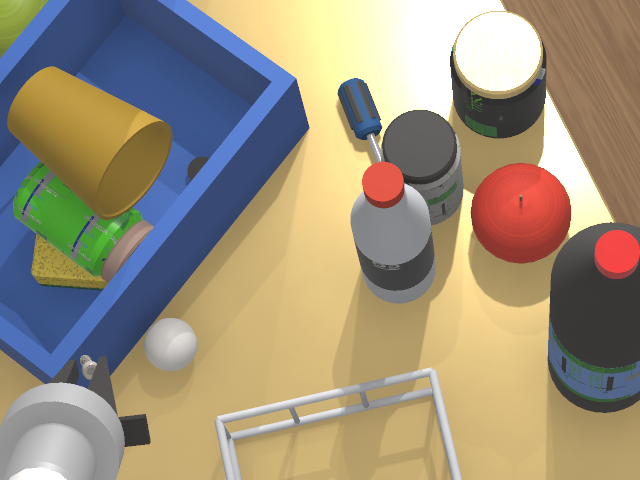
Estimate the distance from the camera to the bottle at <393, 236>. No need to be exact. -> 1.8 m
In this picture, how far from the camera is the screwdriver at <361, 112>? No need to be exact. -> 2.0 m
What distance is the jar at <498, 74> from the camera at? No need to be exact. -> 1.9 m
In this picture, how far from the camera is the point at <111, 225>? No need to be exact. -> 1.9 m
